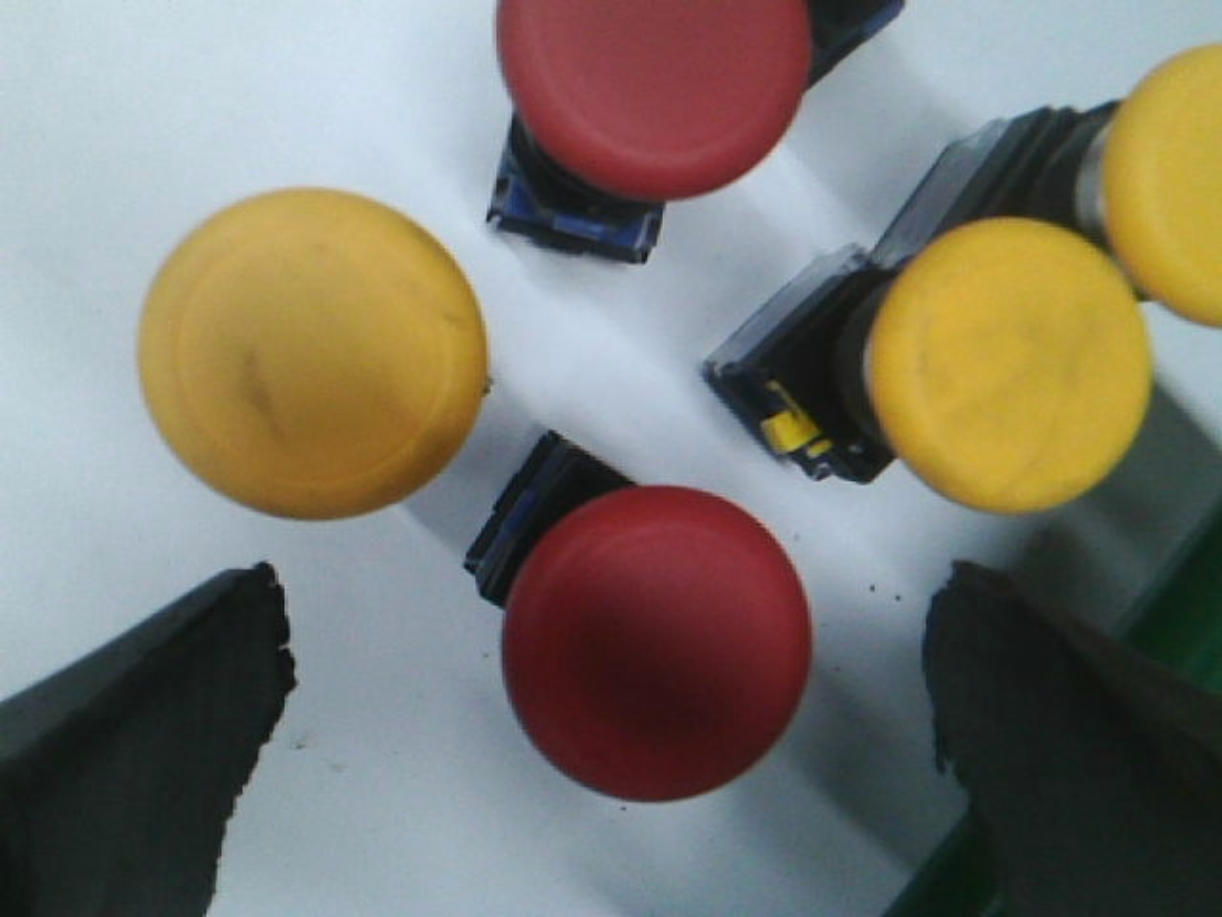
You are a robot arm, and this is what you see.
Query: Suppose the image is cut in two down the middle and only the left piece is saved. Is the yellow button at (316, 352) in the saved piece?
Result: Yes.
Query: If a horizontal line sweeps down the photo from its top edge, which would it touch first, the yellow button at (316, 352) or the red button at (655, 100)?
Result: The red button.
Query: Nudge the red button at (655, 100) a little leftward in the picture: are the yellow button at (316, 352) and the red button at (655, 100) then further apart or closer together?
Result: Closer together.
